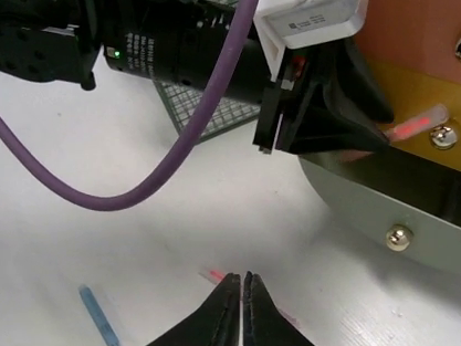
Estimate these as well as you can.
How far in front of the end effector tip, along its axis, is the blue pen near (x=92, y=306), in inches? about 5.5 inches
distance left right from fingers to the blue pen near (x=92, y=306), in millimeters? left by 166 millimeters
